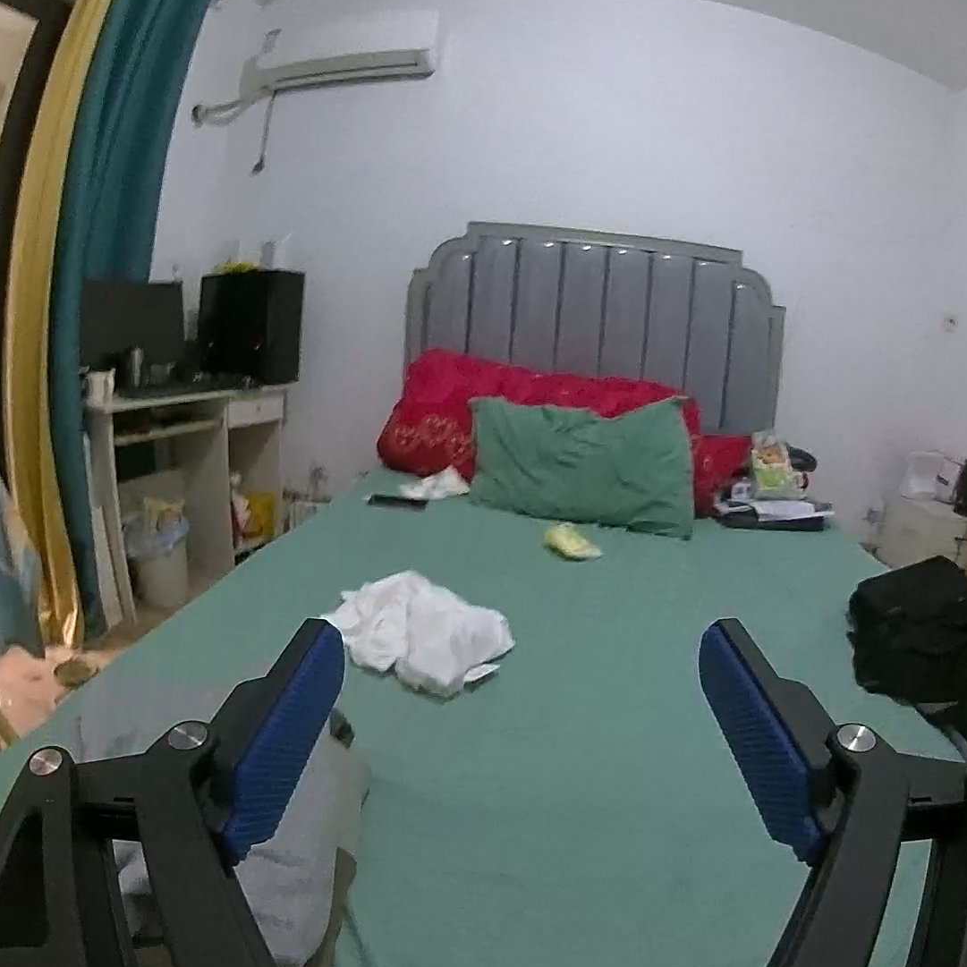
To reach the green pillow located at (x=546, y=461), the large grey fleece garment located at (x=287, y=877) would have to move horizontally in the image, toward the right.
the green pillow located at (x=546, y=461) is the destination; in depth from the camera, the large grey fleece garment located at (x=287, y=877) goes farther
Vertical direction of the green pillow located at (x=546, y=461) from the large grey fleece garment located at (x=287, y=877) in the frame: up
